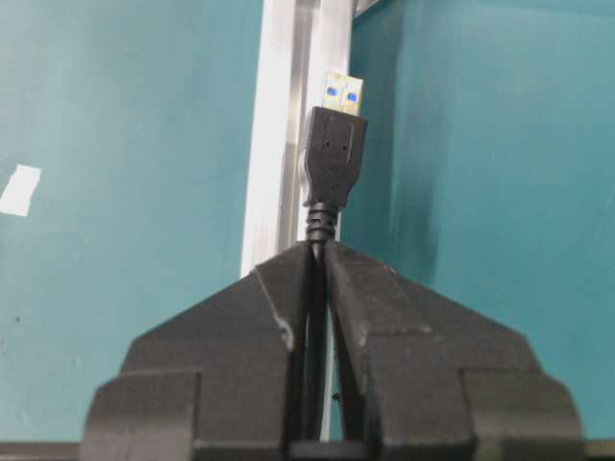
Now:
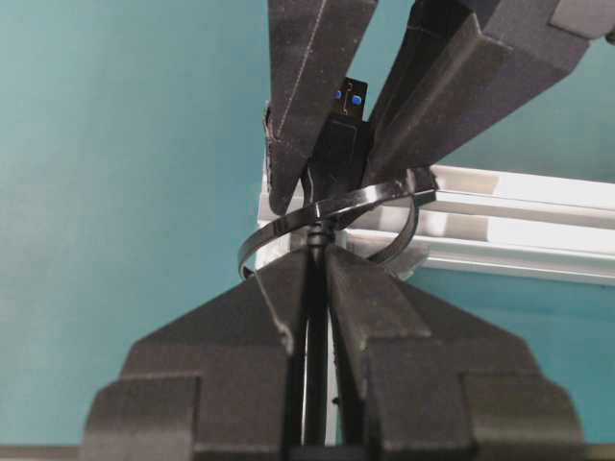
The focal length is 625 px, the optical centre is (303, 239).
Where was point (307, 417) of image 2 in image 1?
moved
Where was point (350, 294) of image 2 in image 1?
on the gripper
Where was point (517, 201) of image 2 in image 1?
out of view
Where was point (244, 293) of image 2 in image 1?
on the gripper
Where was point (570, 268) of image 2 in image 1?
out of view
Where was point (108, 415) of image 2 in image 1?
on the gripper
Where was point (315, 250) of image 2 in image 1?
moved
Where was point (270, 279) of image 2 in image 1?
on the gripper
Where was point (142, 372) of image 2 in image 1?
on the gripper
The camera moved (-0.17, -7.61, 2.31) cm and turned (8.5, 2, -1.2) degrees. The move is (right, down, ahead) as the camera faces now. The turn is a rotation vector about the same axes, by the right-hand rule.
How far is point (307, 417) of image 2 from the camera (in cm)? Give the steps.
In image 1: it moved, so can't triangulate
Depth ≈ 12.9 cm
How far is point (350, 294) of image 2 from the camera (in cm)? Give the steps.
In image 1: it moves with the camera, so can't triangulate
Depth ≈ 11.5 cm
